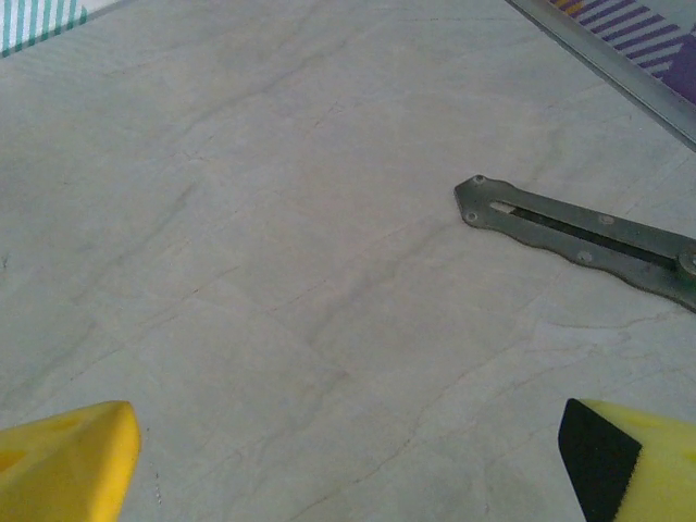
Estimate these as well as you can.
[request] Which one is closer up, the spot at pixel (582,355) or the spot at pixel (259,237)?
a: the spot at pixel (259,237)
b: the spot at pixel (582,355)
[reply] b
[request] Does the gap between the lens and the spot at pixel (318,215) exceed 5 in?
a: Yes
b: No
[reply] a
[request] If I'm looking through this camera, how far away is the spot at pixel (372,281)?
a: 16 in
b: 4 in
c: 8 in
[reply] c
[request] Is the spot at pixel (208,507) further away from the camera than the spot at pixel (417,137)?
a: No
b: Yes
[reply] a
